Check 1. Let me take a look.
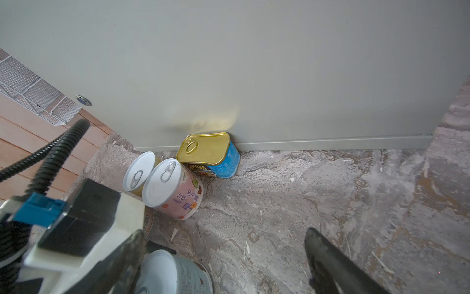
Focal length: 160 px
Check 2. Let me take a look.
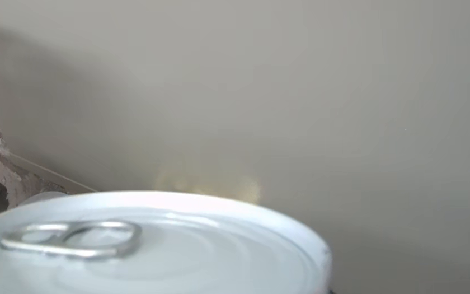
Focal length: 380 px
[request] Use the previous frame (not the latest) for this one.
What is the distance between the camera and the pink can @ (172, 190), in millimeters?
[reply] It's roughly 227 millimetres from the lens.
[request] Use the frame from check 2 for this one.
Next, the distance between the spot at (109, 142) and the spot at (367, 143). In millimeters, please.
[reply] Just about 213 millimetres.
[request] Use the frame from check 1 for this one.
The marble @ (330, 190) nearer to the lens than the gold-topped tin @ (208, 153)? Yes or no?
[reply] yes
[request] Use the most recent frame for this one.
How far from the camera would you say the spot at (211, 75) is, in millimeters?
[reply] 246 millimetres from the camera.
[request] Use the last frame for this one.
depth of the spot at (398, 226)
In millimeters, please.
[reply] Estimated at 273 millimetres.
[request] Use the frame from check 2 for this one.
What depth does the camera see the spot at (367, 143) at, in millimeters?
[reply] 240 millimetres from the camera.
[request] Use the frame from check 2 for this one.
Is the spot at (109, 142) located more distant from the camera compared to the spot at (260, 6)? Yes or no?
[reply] yes
